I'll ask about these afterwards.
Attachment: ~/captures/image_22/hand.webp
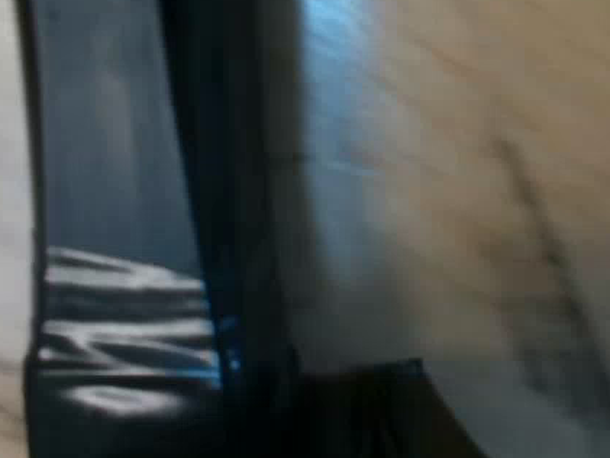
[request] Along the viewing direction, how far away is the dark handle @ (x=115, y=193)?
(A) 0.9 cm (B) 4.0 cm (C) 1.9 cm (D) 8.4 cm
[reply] (D)
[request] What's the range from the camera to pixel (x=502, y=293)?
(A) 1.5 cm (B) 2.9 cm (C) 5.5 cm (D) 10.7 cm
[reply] (D)
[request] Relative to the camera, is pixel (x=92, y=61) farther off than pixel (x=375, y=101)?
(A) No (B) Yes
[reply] (A)
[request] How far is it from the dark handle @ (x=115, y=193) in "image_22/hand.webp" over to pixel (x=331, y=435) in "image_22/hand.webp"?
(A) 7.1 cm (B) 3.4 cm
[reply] (B)
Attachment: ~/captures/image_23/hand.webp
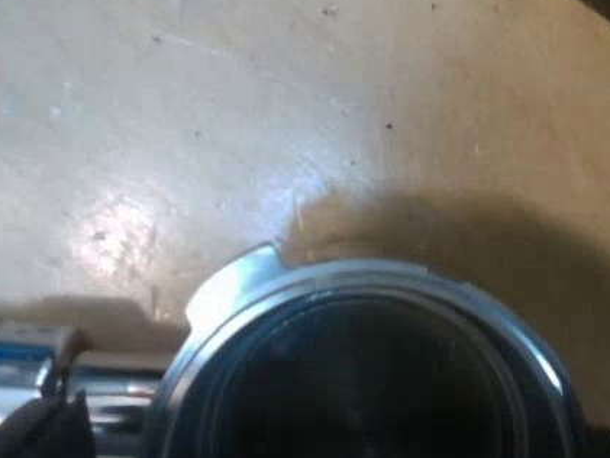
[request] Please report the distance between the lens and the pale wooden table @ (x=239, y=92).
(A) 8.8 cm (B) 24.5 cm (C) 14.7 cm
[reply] (C)
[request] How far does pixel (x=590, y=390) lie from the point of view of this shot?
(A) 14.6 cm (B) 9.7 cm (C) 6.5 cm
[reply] (A)
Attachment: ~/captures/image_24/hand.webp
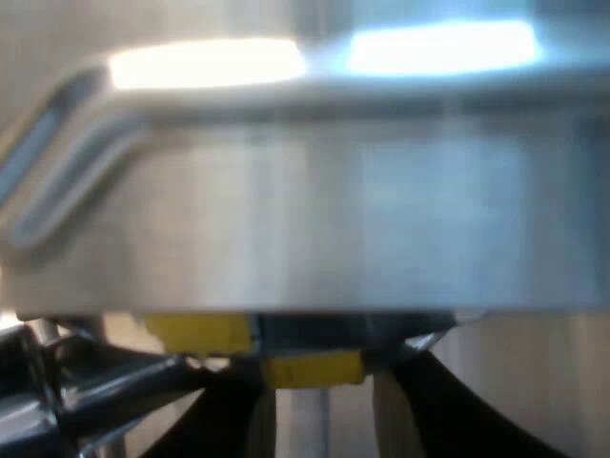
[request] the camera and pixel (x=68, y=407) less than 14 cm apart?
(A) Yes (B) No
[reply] (B)
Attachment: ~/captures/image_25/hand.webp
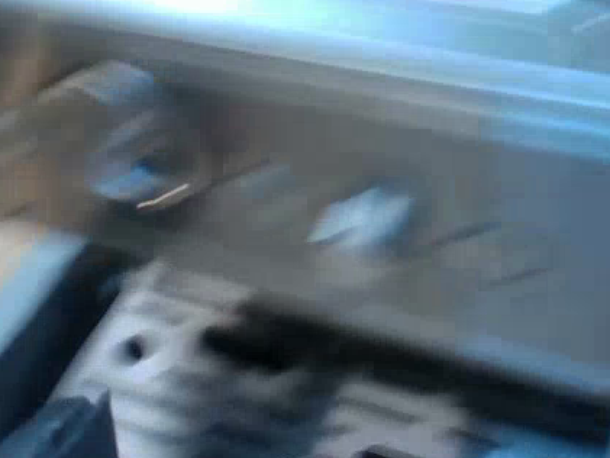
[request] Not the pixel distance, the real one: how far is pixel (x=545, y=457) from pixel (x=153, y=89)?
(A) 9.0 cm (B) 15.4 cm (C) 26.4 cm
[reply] (C)
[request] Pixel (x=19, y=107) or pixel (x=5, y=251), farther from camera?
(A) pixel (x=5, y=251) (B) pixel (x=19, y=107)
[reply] (A)
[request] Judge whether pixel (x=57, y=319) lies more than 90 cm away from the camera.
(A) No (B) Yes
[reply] (A)
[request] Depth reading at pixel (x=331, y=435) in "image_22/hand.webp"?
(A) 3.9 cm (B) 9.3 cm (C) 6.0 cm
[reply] (B)
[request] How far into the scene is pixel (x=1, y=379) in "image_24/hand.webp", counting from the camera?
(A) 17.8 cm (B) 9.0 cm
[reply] (A)
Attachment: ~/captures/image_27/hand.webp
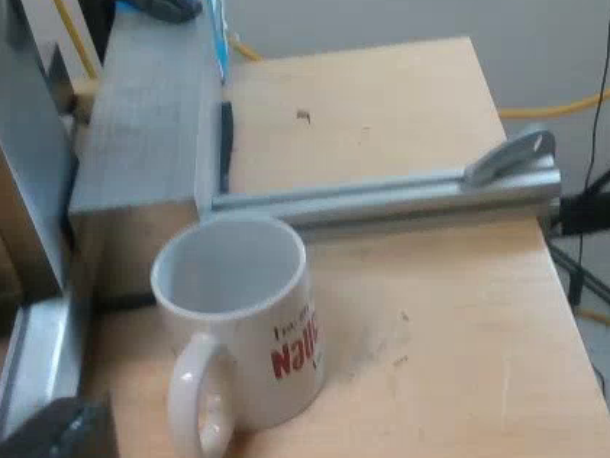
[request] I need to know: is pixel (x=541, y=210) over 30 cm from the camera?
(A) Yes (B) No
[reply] (A)
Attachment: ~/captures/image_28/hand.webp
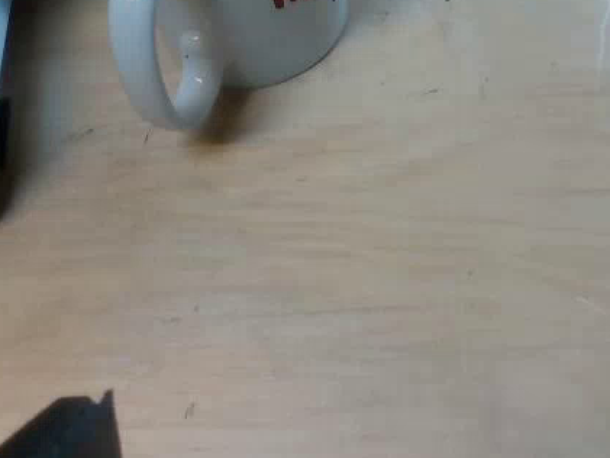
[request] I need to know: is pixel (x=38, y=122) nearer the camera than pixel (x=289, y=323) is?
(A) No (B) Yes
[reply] (A)
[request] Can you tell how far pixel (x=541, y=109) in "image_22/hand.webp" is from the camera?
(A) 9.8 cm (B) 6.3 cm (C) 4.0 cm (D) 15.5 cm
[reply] (A)
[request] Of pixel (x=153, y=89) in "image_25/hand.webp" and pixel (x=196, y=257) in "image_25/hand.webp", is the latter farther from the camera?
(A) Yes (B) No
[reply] (A)
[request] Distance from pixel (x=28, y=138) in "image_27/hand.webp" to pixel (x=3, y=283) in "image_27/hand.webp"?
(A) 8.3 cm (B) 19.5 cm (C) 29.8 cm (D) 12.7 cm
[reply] (A)
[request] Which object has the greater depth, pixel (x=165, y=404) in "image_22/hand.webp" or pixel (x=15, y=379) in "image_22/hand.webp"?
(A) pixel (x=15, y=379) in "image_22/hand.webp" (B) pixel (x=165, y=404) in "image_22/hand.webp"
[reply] (A)
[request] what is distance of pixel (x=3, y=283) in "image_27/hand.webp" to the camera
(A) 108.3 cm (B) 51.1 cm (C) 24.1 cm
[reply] (B)
